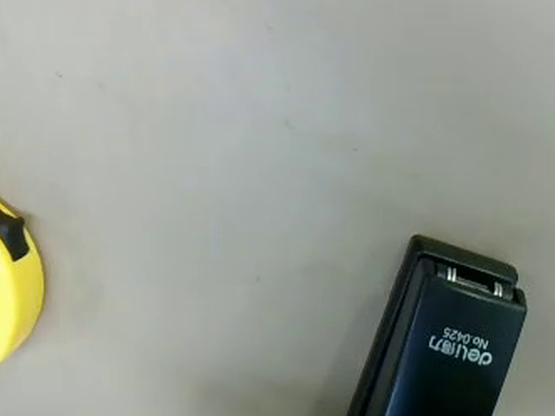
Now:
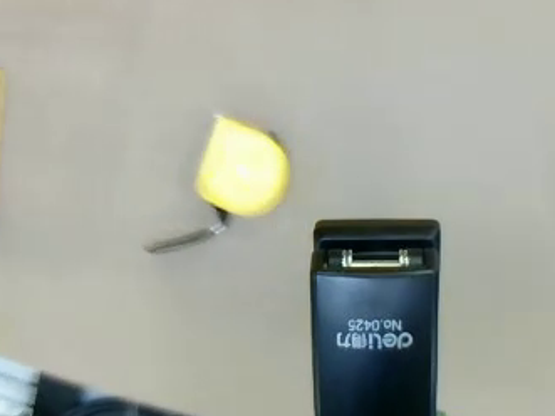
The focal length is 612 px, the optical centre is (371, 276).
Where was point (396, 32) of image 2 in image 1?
[338, 34]
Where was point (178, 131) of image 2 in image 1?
out of view
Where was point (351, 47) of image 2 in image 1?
[217, 48]
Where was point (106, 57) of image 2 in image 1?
out of view
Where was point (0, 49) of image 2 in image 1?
out of view
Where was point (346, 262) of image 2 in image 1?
moved
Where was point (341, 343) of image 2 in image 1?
moved
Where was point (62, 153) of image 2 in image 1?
out of view
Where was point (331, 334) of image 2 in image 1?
moved
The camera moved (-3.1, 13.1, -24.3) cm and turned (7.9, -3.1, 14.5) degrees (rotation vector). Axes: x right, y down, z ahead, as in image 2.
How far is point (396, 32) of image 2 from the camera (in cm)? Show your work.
Same point in image 1: (338, 34)
Lens distortion: too large to triangulate
Estimated depth ≈ 40.6 cm
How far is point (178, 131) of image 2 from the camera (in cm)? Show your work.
Same point in image 1: out of view, so can't triangulate
Estimated depth ≈ 42.1 cm
